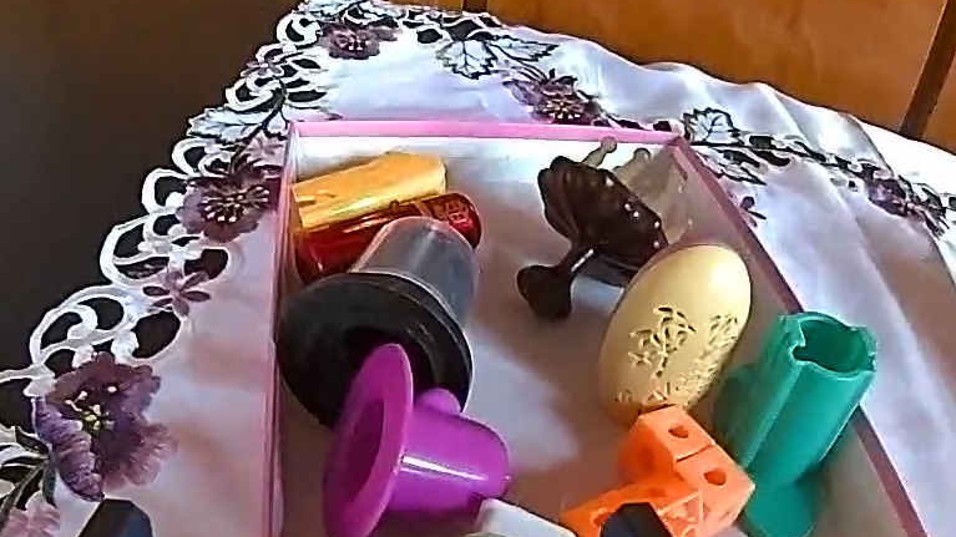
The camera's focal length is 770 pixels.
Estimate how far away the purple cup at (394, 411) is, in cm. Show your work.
Physical size ≈ 4.5 cm
Edge pixels: (376, 345), (424, 517)
Size in pixels = √((424 - 376)² + (517 - 345)²) = 179 px
Depth = focal length × physical size / size in pixels = 770 × 4.5 / 179 = 19.4 cm
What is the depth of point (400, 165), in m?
0.301
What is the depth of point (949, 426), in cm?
25.0
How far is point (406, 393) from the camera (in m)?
0.182
